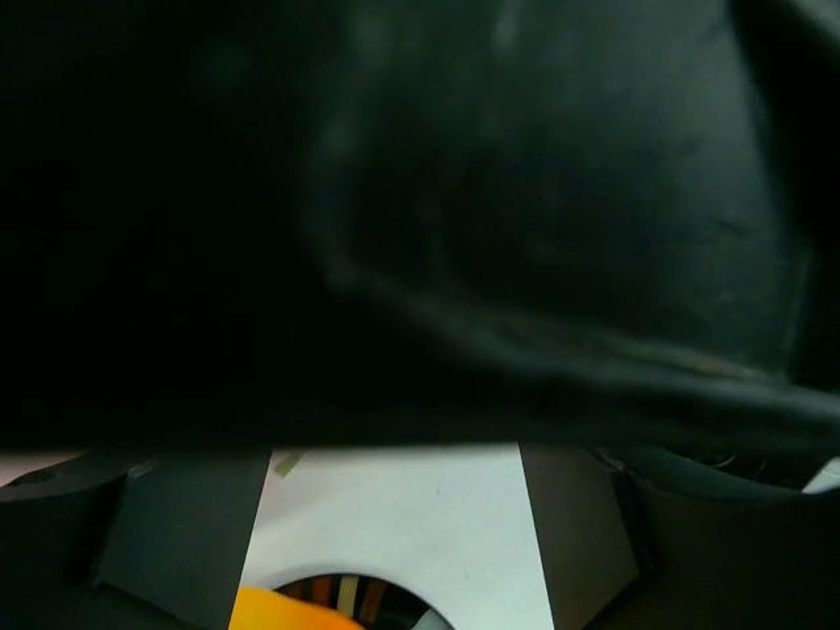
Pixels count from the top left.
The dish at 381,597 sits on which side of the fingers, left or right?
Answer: Left
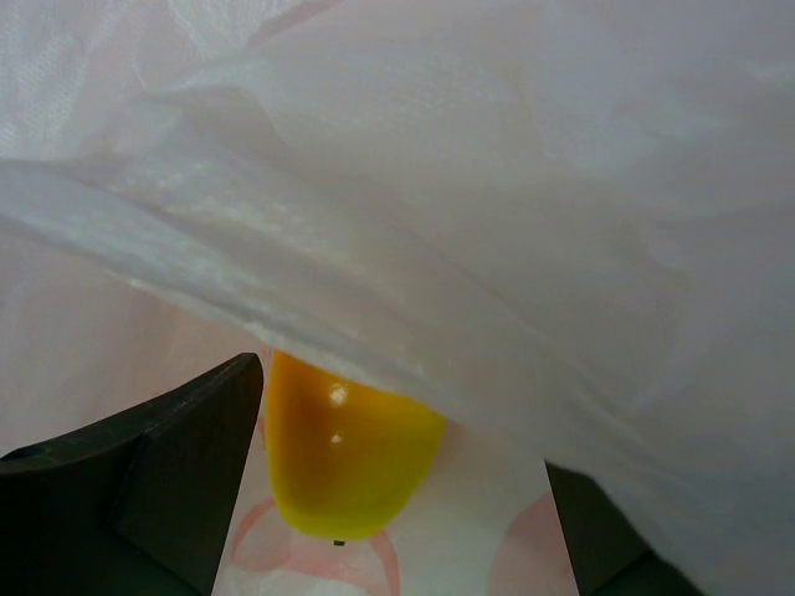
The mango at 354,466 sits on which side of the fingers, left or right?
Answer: Left
